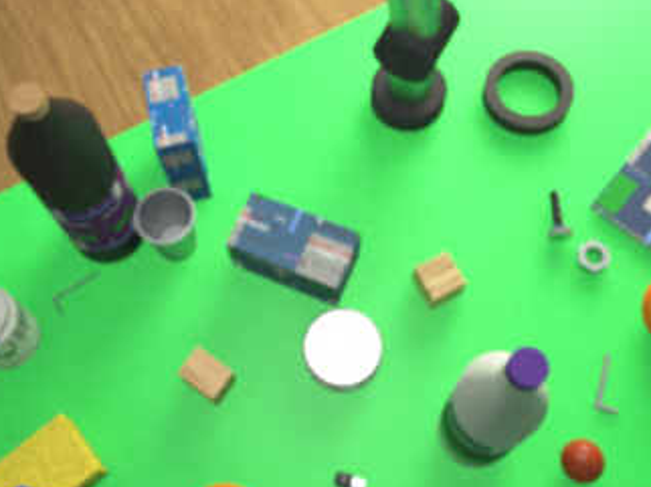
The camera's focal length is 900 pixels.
* **dist the bottle at (73, 172) to the cup at (166, 223):** 8.8 inches
* **closer to camera (the bottle at (73, 172) vs the cup at (166, 223)):** the bottle
* **dist the cube at (437, 281) to point (247, 243):** 8.1 inches
